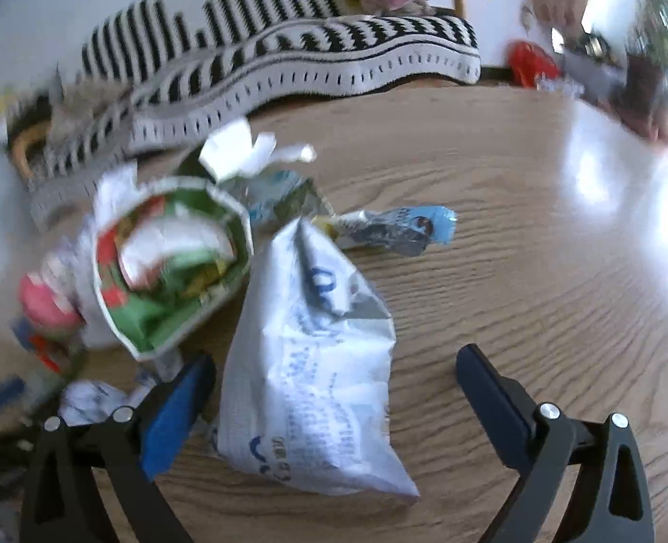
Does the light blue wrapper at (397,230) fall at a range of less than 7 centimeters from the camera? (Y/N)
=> N
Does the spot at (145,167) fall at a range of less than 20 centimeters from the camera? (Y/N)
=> N
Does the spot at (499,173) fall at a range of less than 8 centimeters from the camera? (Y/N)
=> N
